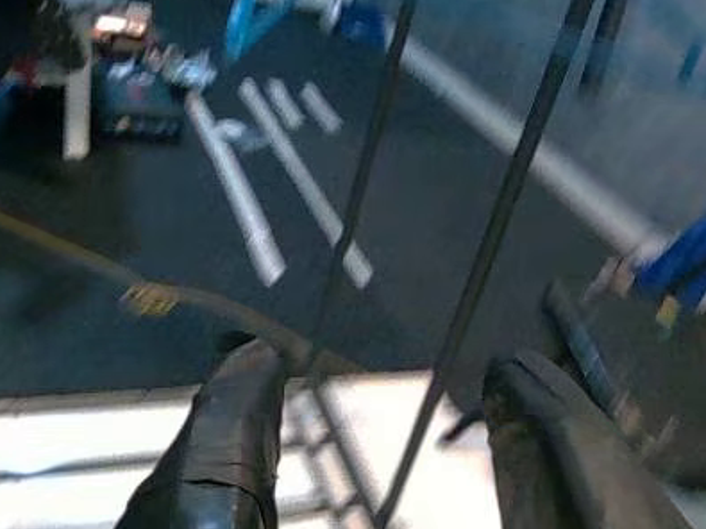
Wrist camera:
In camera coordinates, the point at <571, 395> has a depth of 0.092 m.
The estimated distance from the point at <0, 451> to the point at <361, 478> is 0.492 m.
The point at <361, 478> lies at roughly 0.890 m from the camera.
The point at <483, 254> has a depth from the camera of 0.651 m.
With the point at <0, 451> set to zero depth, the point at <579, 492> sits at -0.867 m.
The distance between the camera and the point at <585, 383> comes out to 0.840 m.
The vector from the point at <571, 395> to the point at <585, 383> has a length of 0.795 m.
